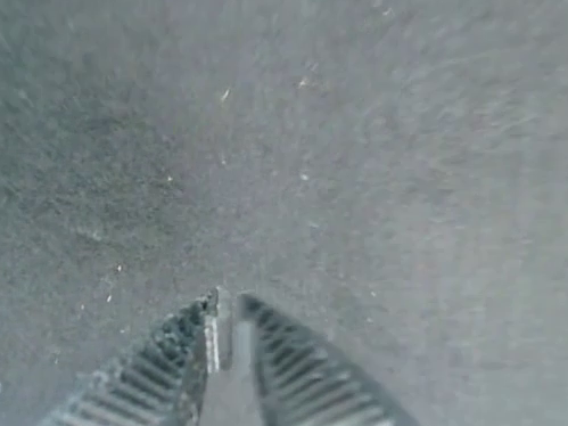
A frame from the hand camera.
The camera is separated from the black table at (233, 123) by 14.2 cm.
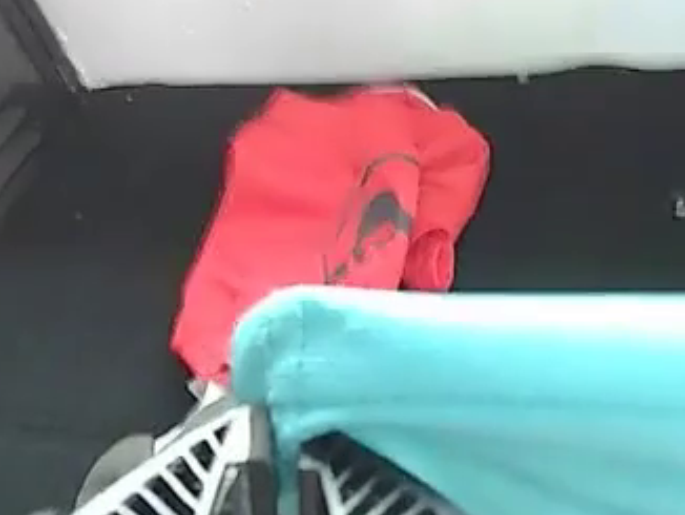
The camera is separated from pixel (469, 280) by 55.6 cm.
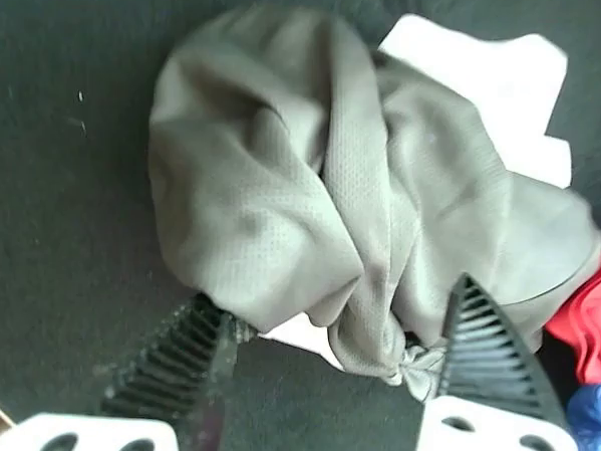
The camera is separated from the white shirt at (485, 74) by 21.5 cm.
